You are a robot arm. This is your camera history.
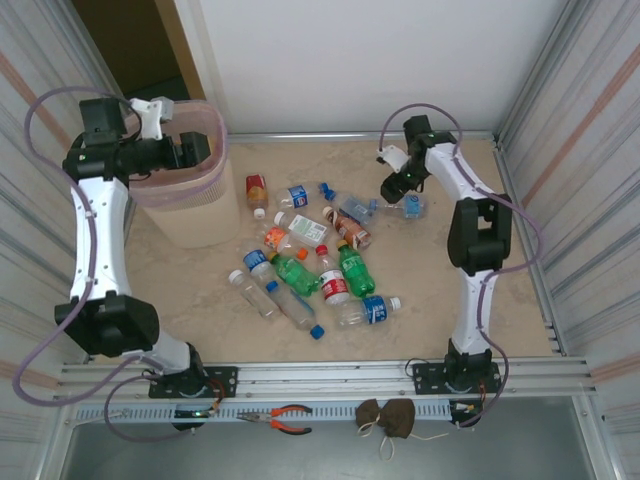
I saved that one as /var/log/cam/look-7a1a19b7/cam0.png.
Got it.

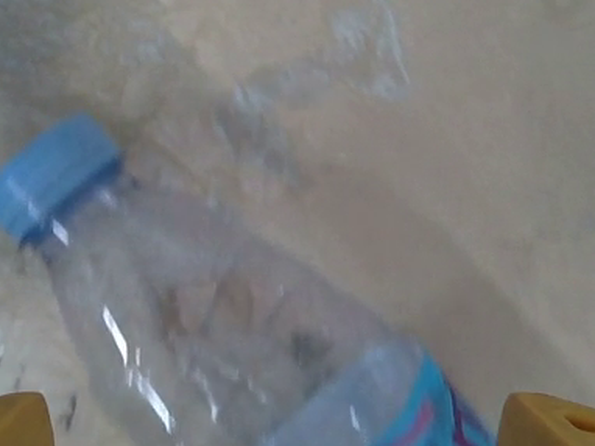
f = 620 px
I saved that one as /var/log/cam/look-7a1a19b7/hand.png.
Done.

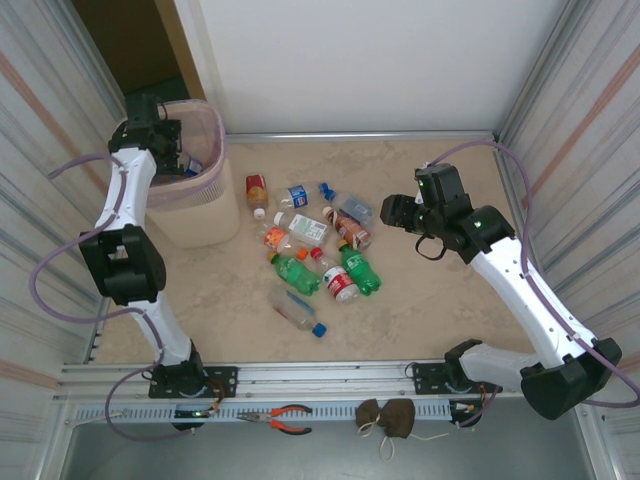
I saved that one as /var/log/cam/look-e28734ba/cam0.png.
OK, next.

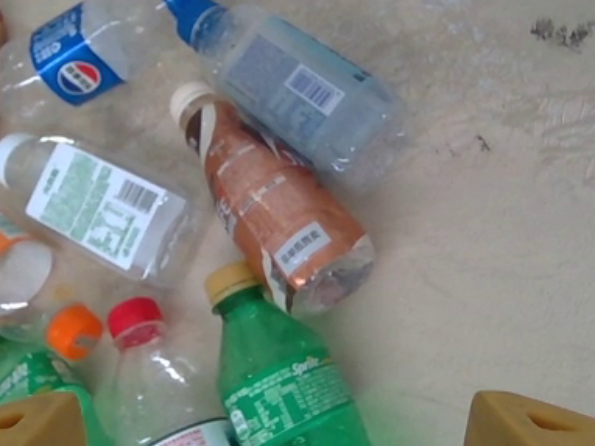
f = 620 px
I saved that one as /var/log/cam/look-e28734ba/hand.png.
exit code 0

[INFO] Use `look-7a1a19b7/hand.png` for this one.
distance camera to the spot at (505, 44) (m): 0.170
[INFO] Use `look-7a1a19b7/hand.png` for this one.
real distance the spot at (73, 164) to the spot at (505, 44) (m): 0.119
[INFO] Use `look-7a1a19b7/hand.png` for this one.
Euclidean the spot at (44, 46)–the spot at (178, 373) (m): 0.098
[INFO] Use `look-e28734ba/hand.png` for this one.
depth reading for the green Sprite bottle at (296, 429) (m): 0.288
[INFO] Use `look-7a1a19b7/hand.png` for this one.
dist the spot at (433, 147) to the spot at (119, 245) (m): 0.092
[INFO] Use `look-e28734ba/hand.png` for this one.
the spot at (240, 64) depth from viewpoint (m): 0.342
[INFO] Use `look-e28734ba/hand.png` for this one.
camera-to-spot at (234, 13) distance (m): 0.356
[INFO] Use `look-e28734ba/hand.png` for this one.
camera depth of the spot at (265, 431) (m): 0.290
